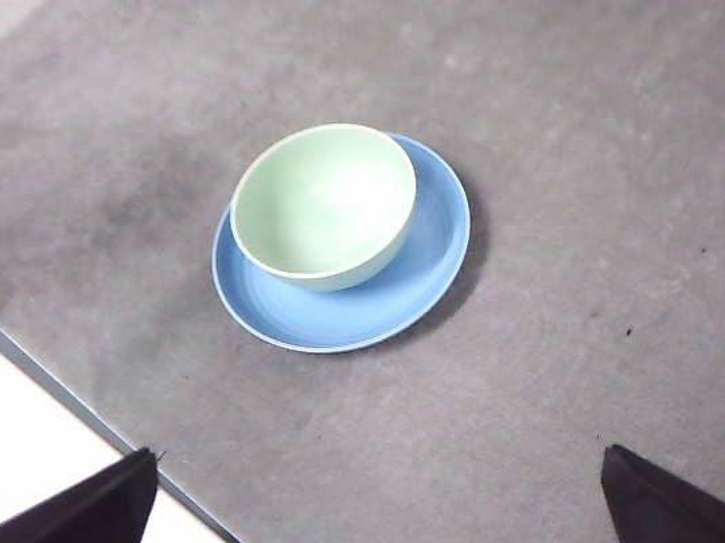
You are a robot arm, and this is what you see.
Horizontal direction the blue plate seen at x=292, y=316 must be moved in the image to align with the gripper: right.
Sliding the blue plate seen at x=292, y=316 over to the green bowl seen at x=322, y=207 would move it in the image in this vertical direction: up.
